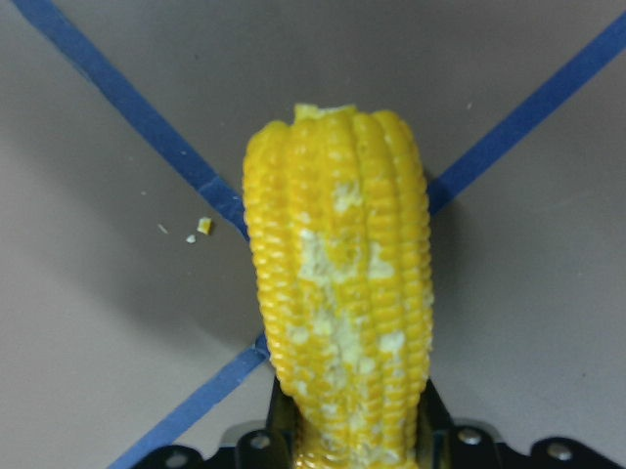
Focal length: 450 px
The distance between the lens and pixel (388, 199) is 12 cm.
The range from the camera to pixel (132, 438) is 18 cm.
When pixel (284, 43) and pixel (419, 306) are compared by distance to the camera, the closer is pixel (419, 306).
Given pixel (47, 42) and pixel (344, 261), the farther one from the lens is pixel (47, 42).
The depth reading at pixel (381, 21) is 15 cm.
